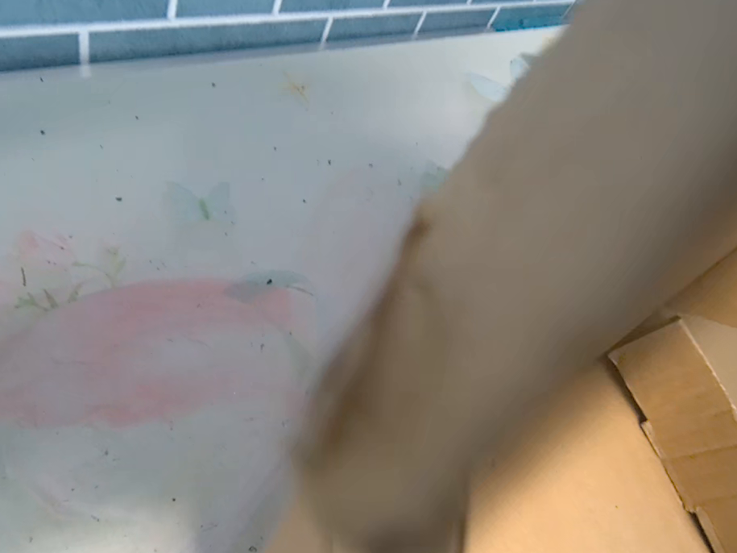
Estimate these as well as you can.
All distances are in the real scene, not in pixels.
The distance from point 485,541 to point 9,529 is 8.5 in.
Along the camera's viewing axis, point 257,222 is 13.9 in out.
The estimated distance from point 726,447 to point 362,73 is 14.8 in.
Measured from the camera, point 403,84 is 19.9 in away.
